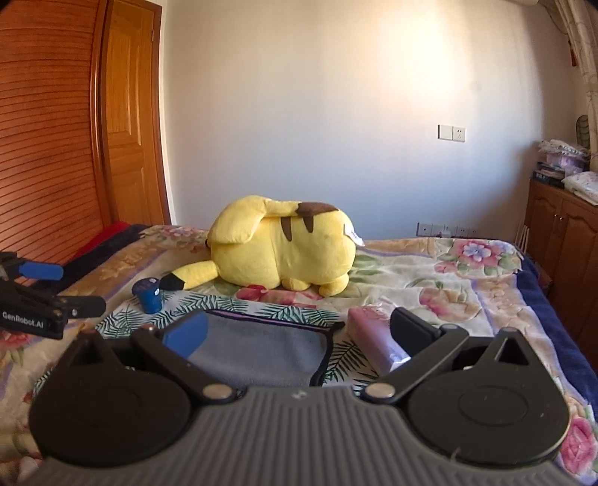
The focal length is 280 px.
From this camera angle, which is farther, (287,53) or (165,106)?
(165,106)

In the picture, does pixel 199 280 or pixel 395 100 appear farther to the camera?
pixel 395 100

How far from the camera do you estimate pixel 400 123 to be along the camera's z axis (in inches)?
54.52

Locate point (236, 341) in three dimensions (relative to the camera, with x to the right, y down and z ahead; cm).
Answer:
(-11.8, 17.6, 48.0)

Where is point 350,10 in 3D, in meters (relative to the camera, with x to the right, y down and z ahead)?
(0.294, -1.390, 1.172)

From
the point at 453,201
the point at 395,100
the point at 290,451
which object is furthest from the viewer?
the point at 453,201

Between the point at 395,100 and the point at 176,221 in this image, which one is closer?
the point at 395,100

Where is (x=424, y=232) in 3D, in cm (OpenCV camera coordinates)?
(75.9, -8.0, 158.6)

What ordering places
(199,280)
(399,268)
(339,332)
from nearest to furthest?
(339,332) → (199,280) → (399,268)

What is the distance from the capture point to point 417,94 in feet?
4.246

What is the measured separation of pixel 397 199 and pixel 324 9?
1275 mm

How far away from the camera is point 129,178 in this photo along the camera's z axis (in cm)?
149.4

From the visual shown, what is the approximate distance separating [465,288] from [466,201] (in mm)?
1035

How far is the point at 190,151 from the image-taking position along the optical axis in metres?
1.762

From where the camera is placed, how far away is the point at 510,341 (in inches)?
2.72

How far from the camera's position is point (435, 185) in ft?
4.784

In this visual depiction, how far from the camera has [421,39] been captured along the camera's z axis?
1.147 metres

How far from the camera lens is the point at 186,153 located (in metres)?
1.776

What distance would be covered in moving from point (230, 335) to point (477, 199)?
5.162ft

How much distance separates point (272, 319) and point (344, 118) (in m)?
1.302

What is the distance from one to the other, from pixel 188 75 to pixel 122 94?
0.482 meters

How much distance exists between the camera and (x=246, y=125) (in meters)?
1.607

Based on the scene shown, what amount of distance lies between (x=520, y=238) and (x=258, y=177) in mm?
1732
